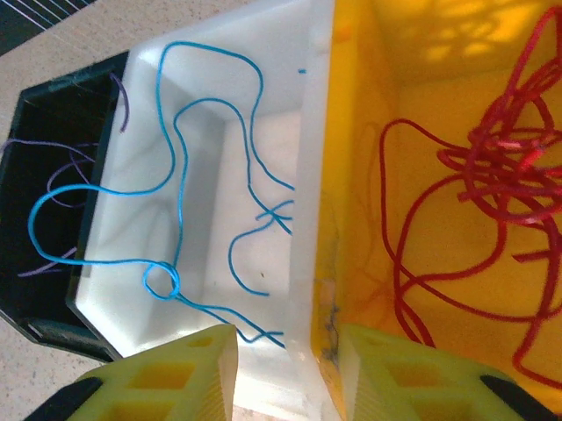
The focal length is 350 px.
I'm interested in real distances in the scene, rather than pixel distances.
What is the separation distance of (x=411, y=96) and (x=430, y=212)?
61 mm

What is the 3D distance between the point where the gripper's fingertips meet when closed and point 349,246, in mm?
34

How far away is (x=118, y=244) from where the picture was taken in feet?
0.552

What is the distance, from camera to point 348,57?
0.383ft

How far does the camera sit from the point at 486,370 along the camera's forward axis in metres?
0.065

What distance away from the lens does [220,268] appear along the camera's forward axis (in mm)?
219

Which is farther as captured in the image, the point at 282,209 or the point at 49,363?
the point at 49,363

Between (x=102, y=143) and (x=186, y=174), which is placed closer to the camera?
(x=102, y=143)

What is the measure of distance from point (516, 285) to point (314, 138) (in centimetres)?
10.8

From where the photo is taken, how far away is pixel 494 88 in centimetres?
15.9

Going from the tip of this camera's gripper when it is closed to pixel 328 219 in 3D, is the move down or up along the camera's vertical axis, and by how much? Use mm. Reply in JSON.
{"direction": "up", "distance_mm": 33}

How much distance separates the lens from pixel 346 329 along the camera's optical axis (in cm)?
8.5

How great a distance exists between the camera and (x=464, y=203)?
159 mm

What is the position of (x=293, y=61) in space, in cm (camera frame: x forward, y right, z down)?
(16.6, 0.6, -7.4)

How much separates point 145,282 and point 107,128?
85 mm

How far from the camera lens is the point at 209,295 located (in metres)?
0.218

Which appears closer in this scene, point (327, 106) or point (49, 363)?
point (327, 106)

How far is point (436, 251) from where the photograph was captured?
160 millimetres

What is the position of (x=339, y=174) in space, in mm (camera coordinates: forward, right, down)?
(108, 18, -12)

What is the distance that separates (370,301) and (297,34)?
0.376 ft

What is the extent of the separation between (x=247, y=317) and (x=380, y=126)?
131 millimetres

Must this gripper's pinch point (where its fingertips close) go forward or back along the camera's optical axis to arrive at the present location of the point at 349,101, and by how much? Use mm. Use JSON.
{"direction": "forward", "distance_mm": 20}

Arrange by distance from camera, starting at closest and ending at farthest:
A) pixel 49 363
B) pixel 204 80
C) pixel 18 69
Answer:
pixel 204 80 → pixel 49 363 → pixel 18 69

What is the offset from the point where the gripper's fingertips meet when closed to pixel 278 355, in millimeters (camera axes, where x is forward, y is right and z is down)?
(96, -3, 44)

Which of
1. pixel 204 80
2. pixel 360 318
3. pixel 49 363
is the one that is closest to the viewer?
pixel 360 318

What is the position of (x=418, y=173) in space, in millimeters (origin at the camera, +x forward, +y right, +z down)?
(169, 67, -20)

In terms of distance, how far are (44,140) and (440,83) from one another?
26.3cm
